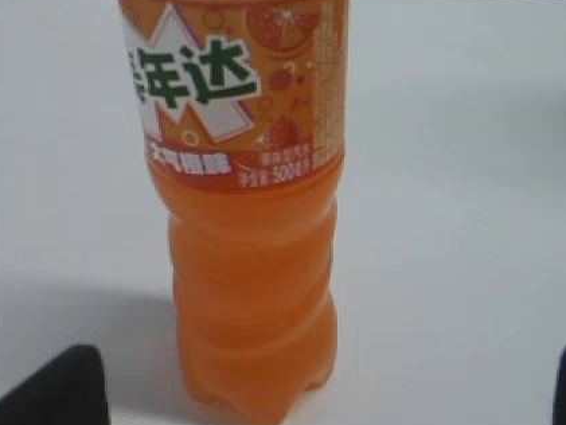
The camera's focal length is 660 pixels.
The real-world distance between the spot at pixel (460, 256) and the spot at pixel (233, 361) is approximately 14.6 cm.
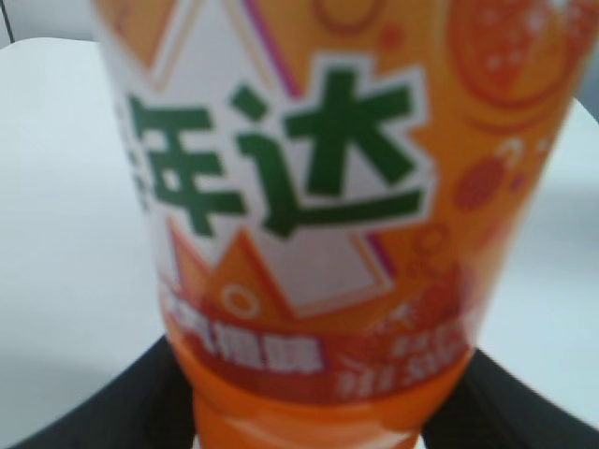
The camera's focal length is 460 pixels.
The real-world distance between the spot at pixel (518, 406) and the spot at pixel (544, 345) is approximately 17.6 cm.
